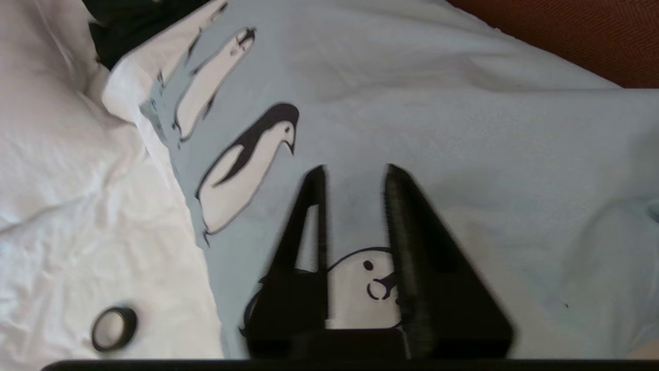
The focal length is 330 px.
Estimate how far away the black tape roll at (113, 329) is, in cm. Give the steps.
Physical span ~ 5.9 cm
Opposite edges: (91, 329), (136, 329)
Span in the image = 136 - 91 = 45 px
Depth = focal length * physical span / span in the image = 330 * 5.9 / 45 = 43.3 cm
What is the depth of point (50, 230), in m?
0.567
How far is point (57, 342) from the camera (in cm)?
45.2
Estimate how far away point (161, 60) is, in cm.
55.3
